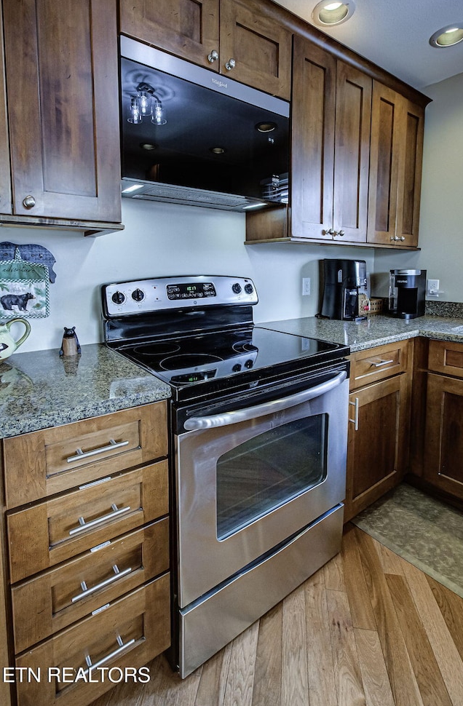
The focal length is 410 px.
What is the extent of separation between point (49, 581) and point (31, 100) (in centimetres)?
128

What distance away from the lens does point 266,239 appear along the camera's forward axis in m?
1.97

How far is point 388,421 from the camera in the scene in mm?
2062

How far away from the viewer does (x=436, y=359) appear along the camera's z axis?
2.05 meters

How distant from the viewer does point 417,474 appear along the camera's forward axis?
224 centimetres

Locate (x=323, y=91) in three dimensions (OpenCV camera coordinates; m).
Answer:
(0.43, -1.21, 1.87)

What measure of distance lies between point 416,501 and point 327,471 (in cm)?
88

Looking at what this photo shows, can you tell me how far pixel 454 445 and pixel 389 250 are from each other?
134cm

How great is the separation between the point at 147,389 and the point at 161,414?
83mm

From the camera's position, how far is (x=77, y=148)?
48.1 inches

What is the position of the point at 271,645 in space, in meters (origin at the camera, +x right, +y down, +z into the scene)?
(0.14, 1.00, 1.39)

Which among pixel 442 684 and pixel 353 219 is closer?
pixel 442 684

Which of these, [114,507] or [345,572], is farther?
[345,572]

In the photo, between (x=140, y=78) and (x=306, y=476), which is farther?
(x=306, y=476)

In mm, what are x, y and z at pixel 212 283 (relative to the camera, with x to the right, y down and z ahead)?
(-91, -328, 1914)

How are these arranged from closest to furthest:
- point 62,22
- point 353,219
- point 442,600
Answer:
point 62,22 < point 442,600 < point 353,219

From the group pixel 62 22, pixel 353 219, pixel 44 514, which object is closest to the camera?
pixel 44 514

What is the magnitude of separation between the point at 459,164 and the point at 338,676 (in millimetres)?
2576

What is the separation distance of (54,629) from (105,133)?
4.63 feet

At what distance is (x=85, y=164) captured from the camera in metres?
1.24

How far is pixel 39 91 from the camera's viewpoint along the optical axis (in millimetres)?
1138

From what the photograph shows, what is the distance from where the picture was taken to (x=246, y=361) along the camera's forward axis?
4.64ft

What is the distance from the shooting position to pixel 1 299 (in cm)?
143
